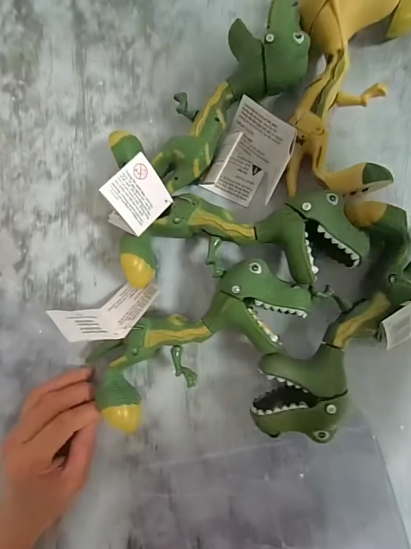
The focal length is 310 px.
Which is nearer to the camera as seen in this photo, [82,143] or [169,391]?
[169,391]

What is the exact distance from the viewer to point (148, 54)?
0.31 m

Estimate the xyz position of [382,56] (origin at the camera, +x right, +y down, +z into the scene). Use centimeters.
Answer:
(15.8, -19.5, 27.3)

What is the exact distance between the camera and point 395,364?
258mm

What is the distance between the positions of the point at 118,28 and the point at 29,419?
1.268ft

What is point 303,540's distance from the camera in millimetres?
261

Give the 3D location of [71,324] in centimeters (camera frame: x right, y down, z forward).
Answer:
(-10.7, 4.0, 24.4)

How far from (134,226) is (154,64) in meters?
0.18

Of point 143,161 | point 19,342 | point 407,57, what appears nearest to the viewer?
point 143,161

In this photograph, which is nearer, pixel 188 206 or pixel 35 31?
pixel 188 206

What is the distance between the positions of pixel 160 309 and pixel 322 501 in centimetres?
21.4

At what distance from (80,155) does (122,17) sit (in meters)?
0.15

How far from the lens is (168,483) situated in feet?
0.93

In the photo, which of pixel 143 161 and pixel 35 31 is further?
pixel 35 31

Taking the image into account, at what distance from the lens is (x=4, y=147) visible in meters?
0.33

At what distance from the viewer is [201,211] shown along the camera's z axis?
0.854 ft

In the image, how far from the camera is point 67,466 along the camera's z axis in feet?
0.86

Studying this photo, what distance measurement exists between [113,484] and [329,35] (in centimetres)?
43.5

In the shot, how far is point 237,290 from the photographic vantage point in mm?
228

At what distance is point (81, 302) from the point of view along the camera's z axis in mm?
307

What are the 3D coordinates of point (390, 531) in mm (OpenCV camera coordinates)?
(149, 207, 246)

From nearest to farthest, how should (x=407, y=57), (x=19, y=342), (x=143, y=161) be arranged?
(x=143, y=161) → (x=407, y=57) → (x=19, y=342)

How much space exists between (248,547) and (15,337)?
0.30m
